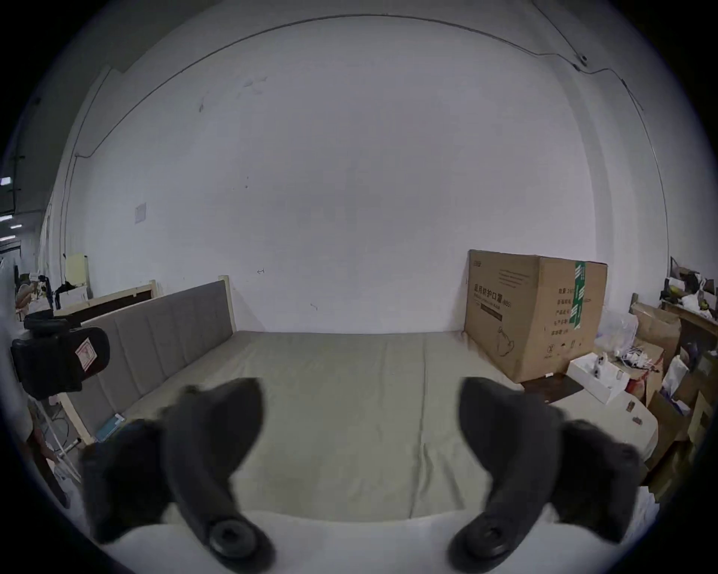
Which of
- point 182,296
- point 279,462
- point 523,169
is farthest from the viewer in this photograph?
point 523,169

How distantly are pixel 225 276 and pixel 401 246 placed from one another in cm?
111.2

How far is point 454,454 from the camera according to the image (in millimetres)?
392

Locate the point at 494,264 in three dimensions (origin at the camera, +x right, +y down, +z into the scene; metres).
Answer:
(0.636, -0.107, 0.865)

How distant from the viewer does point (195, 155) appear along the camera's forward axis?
42.02 inches

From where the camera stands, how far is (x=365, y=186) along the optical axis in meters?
1.088

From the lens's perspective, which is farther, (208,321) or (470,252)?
(470,252)

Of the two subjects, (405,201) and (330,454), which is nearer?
(330,454)

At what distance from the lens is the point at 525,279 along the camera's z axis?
63.3 cm

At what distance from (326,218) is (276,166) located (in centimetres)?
46.7

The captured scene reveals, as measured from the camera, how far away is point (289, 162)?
3.530ft

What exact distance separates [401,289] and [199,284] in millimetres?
1379

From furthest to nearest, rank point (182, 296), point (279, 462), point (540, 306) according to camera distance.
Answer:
point (182, 296) → point (540, 306) → point (279, 462)

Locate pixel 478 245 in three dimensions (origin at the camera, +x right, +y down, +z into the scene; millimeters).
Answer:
(700, -245, 1109)

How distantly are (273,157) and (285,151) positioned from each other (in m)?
0.080

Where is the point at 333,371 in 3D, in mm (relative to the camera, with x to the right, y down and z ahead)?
(-104, 346, 829)

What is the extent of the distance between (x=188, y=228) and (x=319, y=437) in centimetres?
156.1

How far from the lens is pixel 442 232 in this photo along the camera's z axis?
111.3 centimetres

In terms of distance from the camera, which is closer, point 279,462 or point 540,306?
point 279,462

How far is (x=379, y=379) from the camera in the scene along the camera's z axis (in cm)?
76.3

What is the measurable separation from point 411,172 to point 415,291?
679mm

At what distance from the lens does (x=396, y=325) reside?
4.009 feet

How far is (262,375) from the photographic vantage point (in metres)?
0.772
